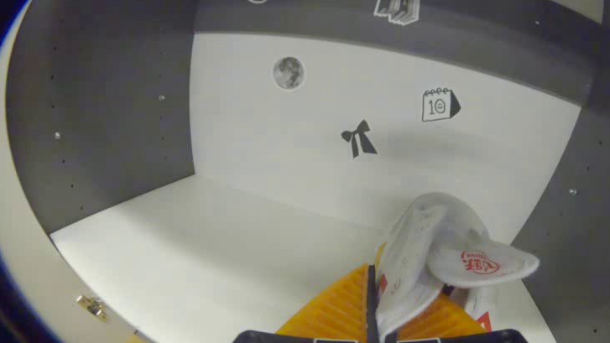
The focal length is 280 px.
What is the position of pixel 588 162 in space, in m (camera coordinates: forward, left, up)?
(0.145, -0.259, 0.007)

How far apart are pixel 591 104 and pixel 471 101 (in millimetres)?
141

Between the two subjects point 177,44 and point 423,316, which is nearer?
point 423,316

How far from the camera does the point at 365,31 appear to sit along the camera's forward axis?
0.238 metres

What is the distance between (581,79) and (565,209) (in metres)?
0.166

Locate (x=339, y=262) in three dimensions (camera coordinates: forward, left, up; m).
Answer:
(0.270, -0.032, -0.109)

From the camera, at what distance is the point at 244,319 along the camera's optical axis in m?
0.181

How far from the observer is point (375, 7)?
0.221 m

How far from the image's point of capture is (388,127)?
0.277 meters

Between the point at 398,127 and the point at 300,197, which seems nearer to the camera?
the point at 398,127

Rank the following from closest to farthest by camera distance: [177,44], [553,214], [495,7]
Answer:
[495,7] → [553,214] → [177,44]

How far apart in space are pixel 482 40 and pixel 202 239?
0.375m

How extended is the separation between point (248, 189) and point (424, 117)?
0.273 meters

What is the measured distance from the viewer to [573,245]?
141 mm

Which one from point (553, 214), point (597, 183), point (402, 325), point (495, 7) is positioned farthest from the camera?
point (553, 214)

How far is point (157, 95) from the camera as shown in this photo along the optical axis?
11.93 inches

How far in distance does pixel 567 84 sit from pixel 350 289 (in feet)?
0.993

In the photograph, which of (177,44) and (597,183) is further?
(177,44)

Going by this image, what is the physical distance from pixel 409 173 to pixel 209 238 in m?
0.243

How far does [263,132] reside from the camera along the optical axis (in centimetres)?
34.5

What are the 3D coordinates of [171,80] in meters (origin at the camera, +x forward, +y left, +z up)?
(0.318, 0.192, 0.134)

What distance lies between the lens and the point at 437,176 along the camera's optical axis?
11.00 inches

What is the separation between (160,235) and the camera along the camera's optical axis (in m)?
0.265
